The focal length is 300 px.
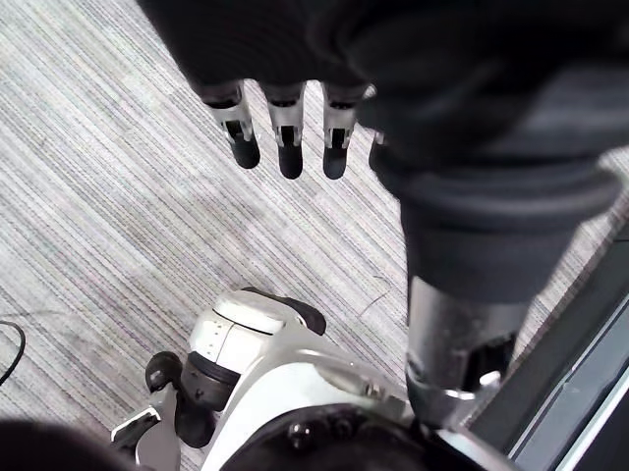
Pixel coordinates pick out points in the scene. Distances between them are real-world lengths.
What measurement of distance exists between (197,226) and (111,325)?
0.23 metres

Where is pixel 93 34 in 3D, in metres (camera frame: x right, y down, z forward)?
(-0.435, -0.399, 0.560)

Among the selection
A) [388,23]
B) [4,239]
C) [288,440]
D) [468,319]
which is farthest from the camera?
[4,239]

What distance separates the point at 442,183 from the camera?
6.0cm

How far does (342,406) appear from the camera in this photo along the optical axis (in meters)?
0.12

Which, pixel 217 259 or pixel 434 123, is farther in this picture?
pixel 217 259

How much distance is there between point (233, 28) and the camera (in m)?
0.07

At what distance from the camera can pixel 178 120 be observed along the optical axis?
0.58 m

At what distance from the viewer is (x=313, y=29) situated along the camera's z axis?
6.1 cm

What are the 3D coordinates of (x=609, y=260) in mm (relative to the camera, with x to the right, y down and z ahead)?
(681, 38, 702)

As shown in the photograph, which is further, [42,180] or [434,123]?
[42,180]

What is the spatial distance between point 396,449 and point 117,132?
0.68 metres

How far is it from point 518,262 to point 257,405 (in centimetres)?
14.0

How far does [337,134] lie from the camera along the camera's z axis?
0.17 meters

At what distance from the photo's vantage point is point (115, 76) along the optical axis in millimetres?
564

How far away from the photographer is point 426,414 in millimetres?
100

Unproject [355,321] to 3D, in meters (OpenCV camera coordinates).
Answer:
(0.068, 0.160, 0.617)

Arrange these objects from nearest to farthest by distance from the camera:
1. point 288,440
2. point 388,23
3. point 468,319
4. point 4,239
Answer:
point 388,23, point 468,319, point 288,440, point 4,239

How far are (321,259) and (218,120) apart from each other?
48.2 cm

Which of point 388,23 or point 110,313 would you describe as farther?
point 110,313

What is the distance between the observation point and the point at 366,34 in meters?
0.06

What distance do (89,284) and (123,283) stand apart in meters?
0.06

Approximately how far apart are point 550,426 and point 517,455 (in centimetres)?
8.3
